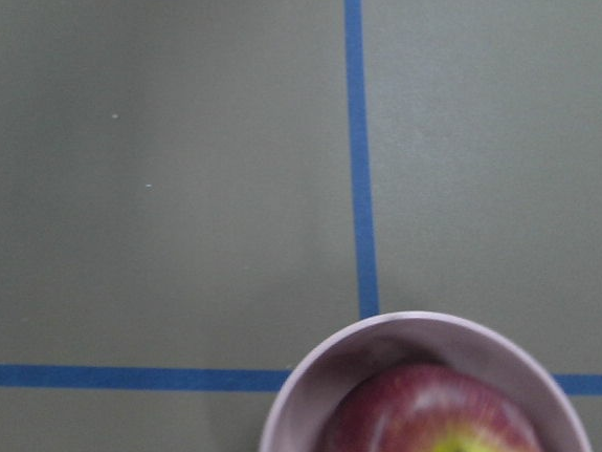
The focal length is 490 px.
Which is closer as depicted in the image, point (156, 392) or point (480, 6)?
point (156, 392)

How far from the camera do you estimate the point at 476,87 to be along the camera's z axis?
27.5 cm

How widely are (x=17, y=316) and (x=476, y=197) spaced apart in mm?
235

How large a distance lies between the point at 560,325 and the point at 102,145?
0.249 m

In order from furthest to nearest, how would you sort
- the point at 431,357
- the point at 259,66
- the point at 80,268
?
the point at 259,66 > the point at 80,268 > the point at 431,357

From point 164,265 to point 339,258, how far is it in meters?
0.086

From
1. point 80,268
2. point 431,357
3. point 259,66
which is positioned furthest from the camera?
point 259,66

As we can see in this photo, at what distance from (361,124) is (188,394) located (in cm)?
16.3

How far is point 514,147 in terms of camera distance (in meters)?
0.266

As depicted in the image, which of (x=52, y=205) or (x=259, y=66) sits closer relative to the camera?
(x=52, y=205)

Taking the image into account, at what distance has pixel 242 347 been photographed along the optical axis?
0.228 meters

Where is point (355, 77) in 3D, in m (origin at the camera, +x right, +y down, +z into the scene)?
(0.030, -0.083, 0.272)

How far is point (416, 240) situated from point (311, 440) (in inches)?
4.28

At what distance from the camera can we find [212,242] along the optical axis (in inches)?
9.49

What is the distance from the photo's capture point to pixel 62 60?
264 mm

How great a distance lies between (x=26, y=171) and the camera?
246 millimetres

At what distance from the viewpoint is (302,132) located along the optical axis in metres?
0.261

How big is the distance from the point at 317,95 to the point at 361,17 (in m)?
0.057

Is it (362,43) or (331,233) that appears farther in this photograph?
(362,43)

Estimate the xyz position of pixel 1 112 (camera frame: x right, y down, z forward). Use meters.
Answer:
(-0.157, -0.059, 0.254)

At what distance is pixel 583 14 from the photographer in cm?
29.3

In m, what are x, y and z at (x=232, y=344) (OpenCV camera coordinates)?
(-0.032, 0.056, 0.228)

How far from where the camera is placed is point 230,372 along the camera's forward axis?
224 mm
